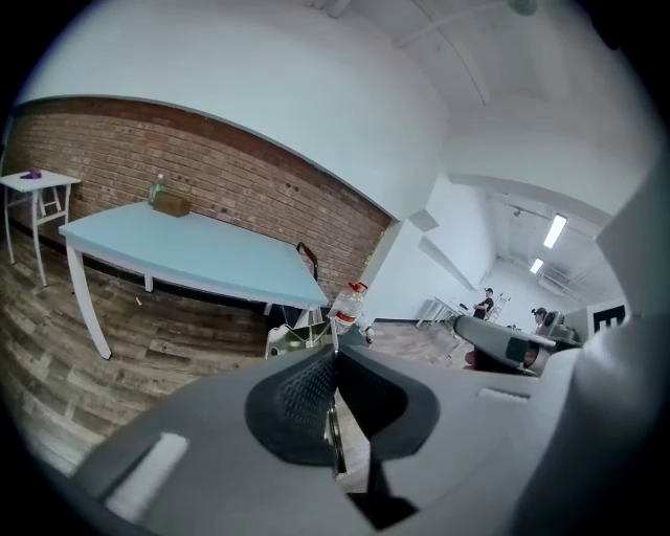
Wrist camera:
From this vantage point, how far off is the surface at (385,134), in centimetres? 107.0
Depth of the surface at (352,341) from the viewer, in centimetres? 140.5
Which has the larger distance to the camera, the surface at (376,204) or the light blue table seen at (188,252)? surface at (376,204)
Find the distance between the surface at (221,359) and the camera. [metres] 0.808
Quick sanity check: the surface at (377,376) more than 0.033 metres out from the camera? yes
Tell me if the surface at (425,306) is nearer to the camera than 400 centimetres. yes
